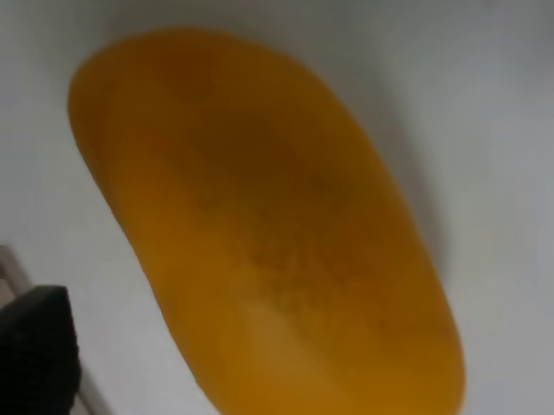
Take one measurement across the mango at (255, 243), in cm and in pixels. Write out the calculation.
Physical size ≈ 5.8 cm
Opposite edges: (154, 294), (390, 177)
Apparent size = √((390 - 154)² + (294 - 177)²) = 263 px
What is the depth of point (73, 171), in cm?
16.8
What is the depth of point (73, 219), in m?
0.17
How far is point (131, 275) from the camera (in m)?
0.18
